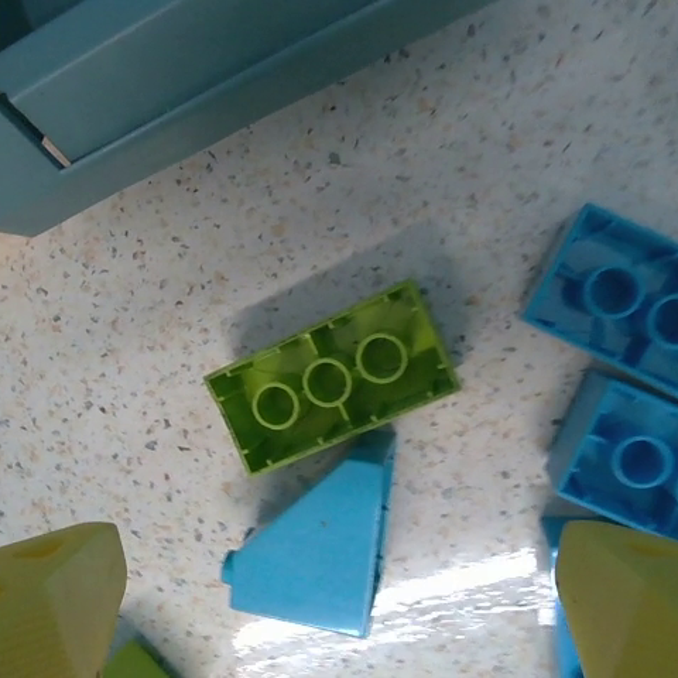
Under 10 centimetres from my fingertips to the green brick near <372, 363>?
Yes.
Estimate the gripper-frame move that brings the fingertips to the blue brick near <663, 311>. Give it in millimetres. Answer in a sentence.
Move the gripper 79 millimetres to the right, 21 millimetres up and 55 millimetres forward.
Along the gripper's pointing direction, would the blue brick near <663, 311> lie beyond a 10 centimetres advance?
No.
